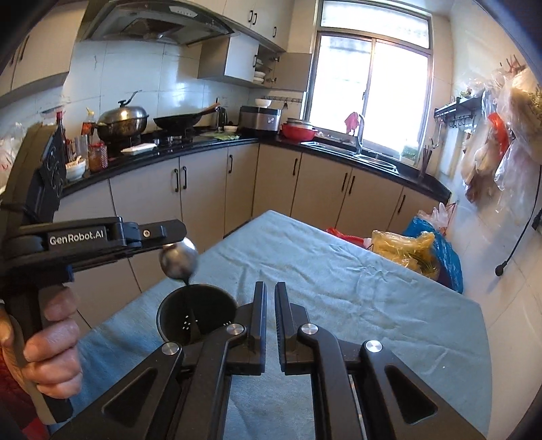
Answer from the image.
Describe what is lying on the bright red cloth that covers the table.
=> The table's cloth is blue, not red.
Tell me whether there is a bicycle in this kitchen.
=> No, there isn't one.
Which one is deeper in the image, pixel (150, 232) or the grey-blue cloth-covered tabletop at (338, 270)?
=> The grey-blue cloth-covered tabletop at (338, 270).
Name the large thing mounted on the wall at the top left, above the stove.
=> It is a range hood.
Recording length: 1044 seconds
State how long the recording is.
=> The recording is 1044 seconds long.
